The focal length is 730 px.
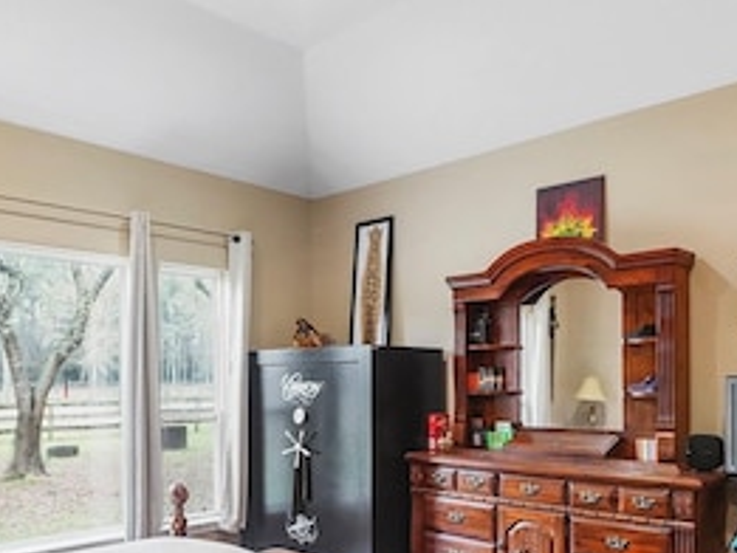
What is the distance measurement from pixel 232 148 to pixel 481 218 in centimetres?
172

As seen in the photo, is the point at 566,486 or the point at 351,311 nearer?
the point at 566,486

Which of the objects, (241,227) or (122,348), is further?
(241,227)

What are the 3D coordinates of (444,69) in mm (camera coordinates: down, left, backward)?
(-1122, -419, -4469)

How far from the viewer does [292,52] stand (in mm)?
4765

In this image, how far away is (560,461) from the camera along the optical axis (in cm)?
387

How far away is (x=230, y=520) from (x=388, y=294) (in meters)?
1.94

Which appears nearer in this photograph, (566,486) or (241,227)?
(566,486)

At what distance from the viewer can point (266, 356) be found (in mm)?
4934

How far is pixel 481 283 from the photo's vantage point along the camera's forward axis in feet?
14.7

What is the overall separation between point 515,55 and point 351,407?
218 centimetres

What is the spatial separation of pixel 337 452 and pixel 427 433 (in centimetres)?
61

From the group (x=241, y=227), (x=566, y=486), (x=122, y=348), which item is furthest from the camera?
(x=241, y=227)

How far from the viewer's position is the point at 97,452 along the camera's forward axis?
14.5 feet

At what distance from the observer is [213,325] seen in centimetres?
512

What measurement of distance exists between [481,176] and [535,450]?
1.77 m

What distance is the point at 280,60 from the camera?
15.6 feet

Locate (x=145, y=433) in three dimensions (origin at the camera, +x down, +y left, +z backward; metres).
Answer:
(0.99, 1.38, -4.32)

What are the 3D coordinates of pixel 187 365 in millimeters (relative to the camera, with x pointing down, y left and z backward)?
(654, 1262, -4942)

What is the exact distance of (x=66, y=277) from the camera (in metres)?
4.42

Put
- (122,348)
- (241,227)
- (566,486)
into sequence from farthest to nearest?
1. (241,227)
2. (122,348)
3. (566,486)

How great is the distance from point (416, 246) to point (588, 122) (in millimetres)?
1351

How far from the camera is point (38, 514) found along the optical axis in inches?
161
